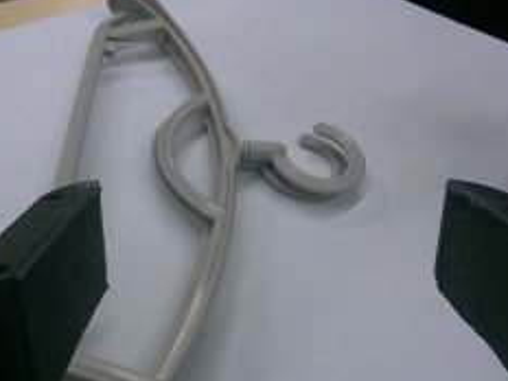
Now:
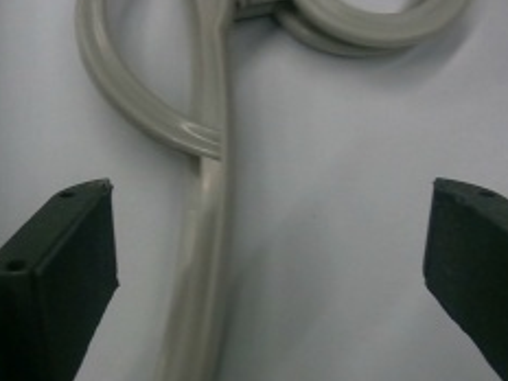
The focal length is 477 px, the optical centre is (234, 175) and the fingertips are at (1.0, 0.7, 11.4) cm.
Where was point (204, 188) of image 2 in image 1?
[213, 237]
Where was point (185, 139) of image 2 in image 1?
[206, 209]
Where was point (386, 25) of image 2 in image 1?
[319, 182]
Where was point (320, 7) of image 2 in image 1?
[285, 168]
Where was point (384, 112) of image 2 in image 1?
[313, 228]
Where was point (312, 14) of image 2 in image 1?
[281, 170]
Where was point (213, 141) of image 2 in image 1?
[222, 214]
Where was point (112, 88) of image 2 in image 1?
[170, 179]
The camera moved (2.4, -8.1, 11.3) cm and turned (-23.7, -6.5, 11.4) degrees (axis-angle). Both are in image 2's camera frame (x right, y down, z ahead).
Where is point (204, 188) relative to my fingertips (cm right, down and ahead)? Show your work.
Same point in image 1: (213, 237)
Lens distortion: small
Corrected for the turn = (213, 237) rotated by (23.7, 6.5, -11.4) degrees = (261, 34)
Shift in y = 34 - 188 = -154 px
Pixels from centre = 34 - 175 = -141 px
Depth = (focal length * move down - pixels from centre * move ahead) / shift = (477 * (-8.1) - (-141) * 11.3) / (-154) = (-3863.7 - (-1593.3)) / (-154) = -2270.4 / (-154) = 14.7 cm
Right of the camera = (x - centre x) * depth / focal length = (204 - 234) * 14.7 / 477 = -0.9 cm
Down from the camera = (y - centre y) * depth / focal length = (188 - 175) * 14.7 / 477 = 0.4 cm
From the fingertips = (right, down, depth) - fingertips = (-0.9, 0.4, 14.7) - (1.0, 0.7, 11.4) = (-1.9, -0.3, 3.3) cm
Between the fingers? no
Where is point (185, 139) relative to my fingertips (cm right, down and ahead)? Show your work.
Same point in image 1: (206, 209)
Lens distortion: small
Corrected for the turn = (206, 209) rotated by (23.7, 6.5, -11.4) degrees = (248, 6)
Shift in y = 6 - 139 = -133 px
Pixels from centre = 6 - 175 = -169 px
Depth = (focal length * move down - pixels from centre * move ahead) / shift = (477 * (-8.1) - (-169) * 11.3) / (-133) = (-3863.7 - (-1909.7)) / (-133) = -1954 / (-133) = 14.7 cm
Right of the camera = (x - centre x) * depth / focal length = (185 - 234) * 14.7 / 477 = -1.5 cm
Down from the camera = (y - centre y) * depth / focal length = (139 - 175) * 14.7 / 477 = -1.1 cm
From the fingertips = (right, down, depth) - fingertips = (-1.5, -1.1, 14.7) - (1.0, 0.7, 11.4) = (-2.5, -1.8, 3.3) cm
Between the fingers? no
